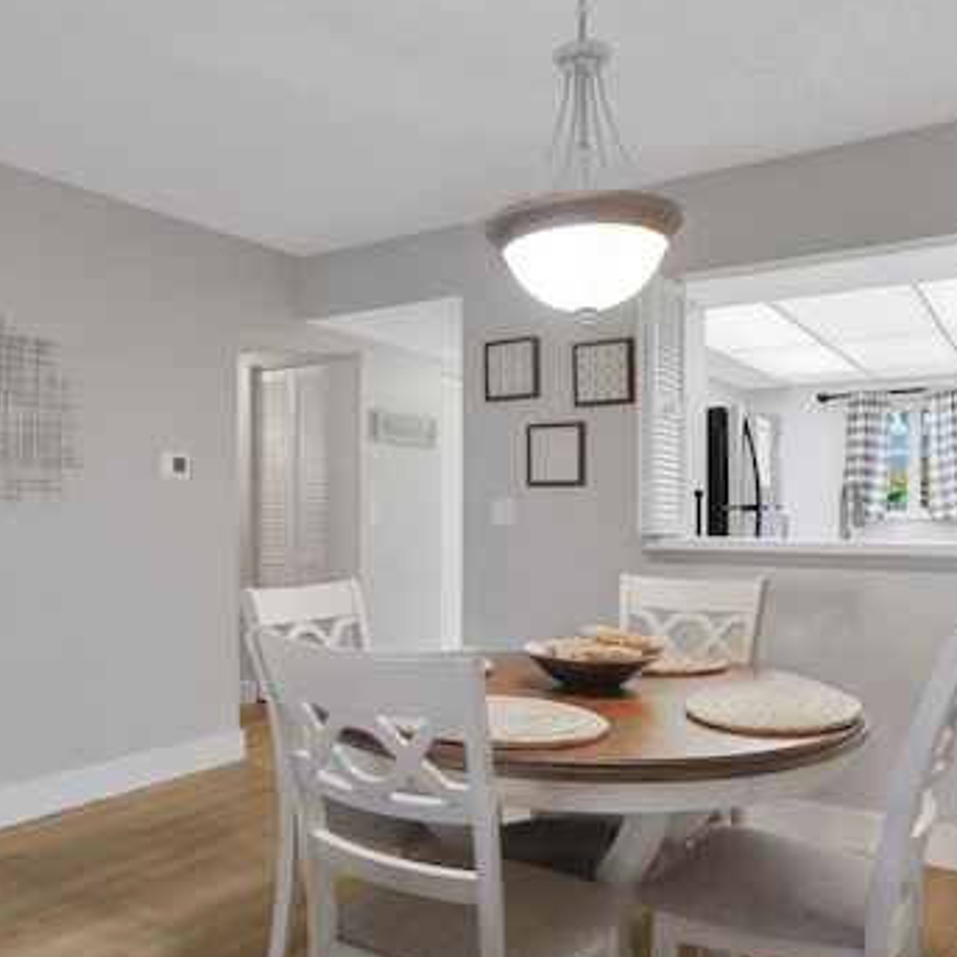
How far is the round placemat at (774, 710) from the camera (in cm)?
178.1
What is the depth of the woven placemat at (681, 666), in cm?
232.6
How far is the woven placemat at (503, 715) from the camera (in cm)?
166.2
